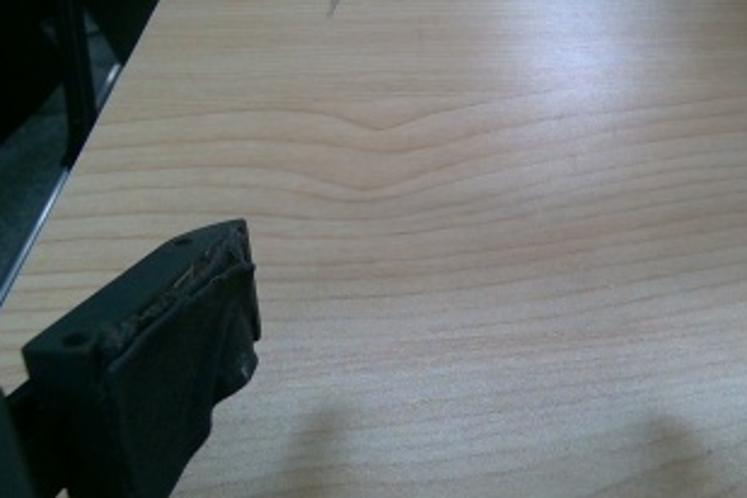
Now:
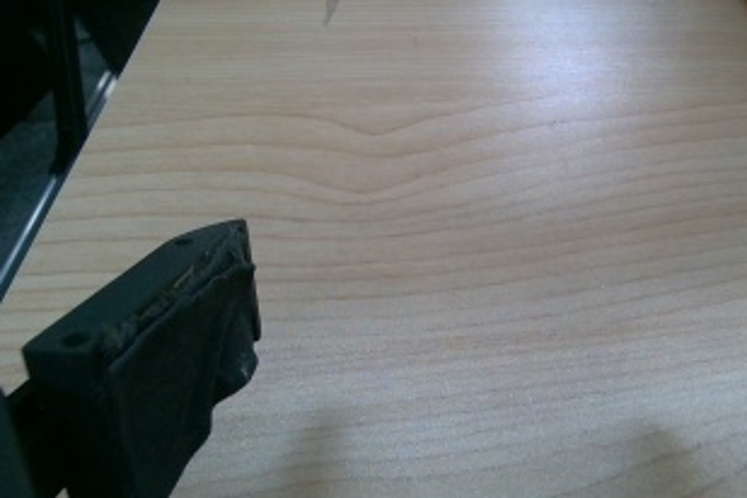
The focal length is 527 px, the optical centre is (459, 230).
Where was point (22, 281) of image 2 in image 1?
[24, 281]
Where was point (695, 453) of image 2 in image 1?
[705, 459]
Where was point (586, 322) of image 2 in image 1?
[593, 323]
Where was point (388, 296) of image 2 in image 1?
[391, 295]
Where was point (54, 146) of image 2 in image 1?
[65, 139]
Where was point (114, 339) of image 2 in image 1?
on the gripper
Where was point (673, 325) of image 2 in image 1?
[683, 326]
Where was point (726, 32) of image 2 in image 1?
[740, 22]
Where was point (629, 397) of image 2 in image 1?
[638, 401]
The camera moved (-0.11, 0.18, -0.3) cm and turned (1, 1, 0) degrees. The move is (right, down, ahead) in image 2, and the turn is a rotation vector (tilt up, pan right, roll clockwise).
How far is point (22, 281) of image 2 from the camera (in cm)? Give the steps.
In image 1: (24, 281)
Lens distortion: small
Corrected for the turn = (24, 281) rotated by (-1, -1, 0) degrees = (7, 291)
Parallax in x = 7 − 22 = -15 px
Pixels from centre = 7 − 459 = -452 px
Depth = (focal length × move right − pixels from centre × move ahead) ÷ parallax = (527 × (-0.11) − (-452) × (-0.3)) ÷ (-15) = (-57.97 − 135.6) ÷ (-15) = -193.57 ÷ (-15) = 12.9 cm
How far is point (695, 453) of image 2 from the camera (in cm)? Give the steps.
In image 1: (705, 459)
Lens distortion: small
Corrected for the turn = (705, 459) rotated by (-1, -1, 0) degrees = (696, 468)
Parallax in y = 468 − 453 = 15 px
Pixels from centre = 468 − 230 = 238 px
Depth = (focal length × move down − pixels from centre × move ahead) ÷ parallax = (527 × 0.18 − 238 × (-0.3)) ÷ 15 = (94.86 − (-71.4)) ÷ 15 = 166.26 ÷ 15 = 11.1 cm
